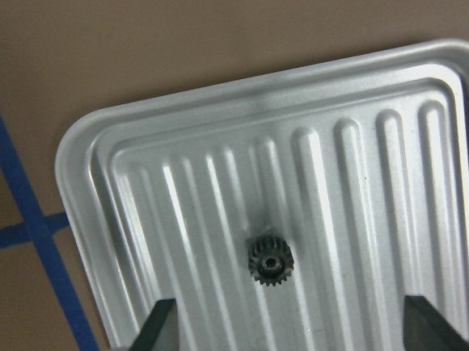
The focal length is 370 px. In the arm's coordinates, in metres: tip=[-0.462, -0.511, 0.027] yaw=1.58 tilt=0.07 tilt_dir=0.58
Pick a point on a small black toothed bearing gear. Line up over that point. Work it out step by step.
Small black toothed bearing gear: pixel (270, 257)
Where the gripper would land: (282, 278)
Offset right in the image ~ -0.006 m
Offset up in the image ~ 0.015 m
Image right, in the arm's axes = (cos(yaw), sin(yaw)) = (cos(1.58), sin(1.58)) = (-0.009, 1.000)
Image up, in the arm's axes = (-sin(yaw), cos(yaw)) = (-1.000, -0.009)
Move = offset right * image right + offset up * image up = -0.006 * (-0.009, 1.000) + 0.015 * (-1.000, -0.009) = (-0.015, -0.006) m
Goal = tip + move = (-0.462, -0.511) + (-0.015, -0.006) = (-0.477, -0.517) m
Length of the move = sqrt((-0.015)**2 + (-0.006)**2) = 0.016 m
Lined up already (within 0.02 m)? 0.016 < 0.02, so yes
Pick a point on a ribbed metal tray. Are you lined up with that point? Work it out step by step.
Ribbed metal tray: pixel (373, 156)
Where the gripper would land: (282, 278)
Offset right in the image ~ 0.045 m
Offset up in the image ~ 0.062 m
Image right, in the arm's axes = (cos(yaw), sin(yaw)) = (cos(1.58), sin(1.58)) = (-0.009, 1.000)
Image up, in the arm's axes = (-sin(yaw), cos(yaw)) = (-1.000, -0.009)
Move = offset right * image right + offset up * image up = 0.045 * (-0.009, 1.000) + 0.062 * (-1.000, -0.009) = (-0.062, 0.044) m
Goal = tip + move = (-0.462, -0.511) + (-0.062, 0.044) = (-0.524, -0.467) m
Length of the move = sqrt((-0.062)**2 + 0.044**2) = 0.076 m
Lined up (within 0.02 m)? 0.076 >= 0.02, so no
